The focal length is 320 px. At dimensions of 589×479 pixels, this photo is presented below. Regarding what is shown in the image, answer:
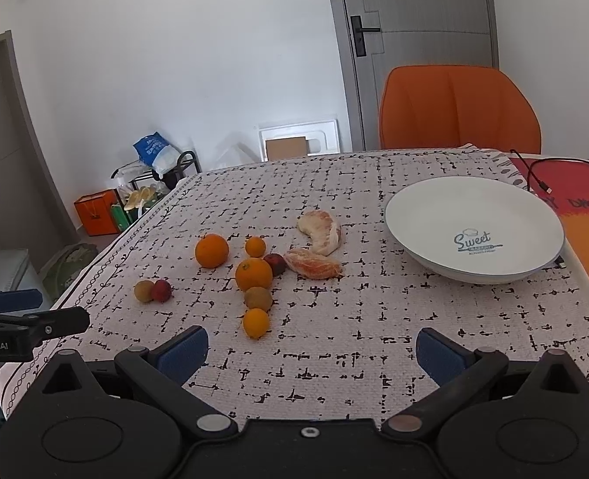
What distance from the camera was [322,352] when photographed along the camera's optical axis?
25.4cm

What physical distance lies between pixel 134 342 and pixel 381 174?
432mm

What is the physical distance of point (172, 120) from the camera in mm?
1946

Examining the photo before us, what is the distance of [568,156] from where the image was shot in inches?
33.90

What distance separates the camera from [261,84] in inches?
68.23

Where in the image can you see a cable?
(545,185)

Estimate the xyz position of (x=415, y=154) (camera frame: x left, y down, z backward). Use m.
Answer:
(-0.228, -0.163, -0.575)

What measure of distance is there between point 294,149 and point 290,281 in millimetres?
1616

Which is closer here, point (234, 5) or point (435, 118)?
point (435, 118)

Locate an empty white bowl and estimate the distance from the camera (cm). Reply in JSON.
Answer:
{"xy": [473, 229], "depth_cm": 34.0}

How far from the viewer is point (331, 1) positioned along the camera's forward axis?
1378 mm

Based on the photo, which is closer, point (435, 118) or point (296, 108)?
point (435, 118)

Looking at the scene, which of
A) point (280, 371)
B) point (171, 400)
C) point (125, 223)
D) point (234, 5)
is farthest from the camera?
point (125, 223)

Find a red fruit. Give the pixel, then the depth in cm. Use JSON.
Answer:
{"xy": [161, 290], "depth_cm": 34.5}

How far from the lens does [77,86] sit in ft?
6.116

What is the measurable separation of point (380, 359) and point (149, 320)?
0.804 feet

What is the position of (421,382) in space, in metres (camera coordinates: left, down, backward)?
(-0.092, 0.104, -0.208)

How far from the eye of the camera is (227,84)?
1.765 m

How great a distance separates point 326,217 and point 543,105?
4.168 feet

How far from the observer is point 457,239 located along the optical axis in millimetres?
332
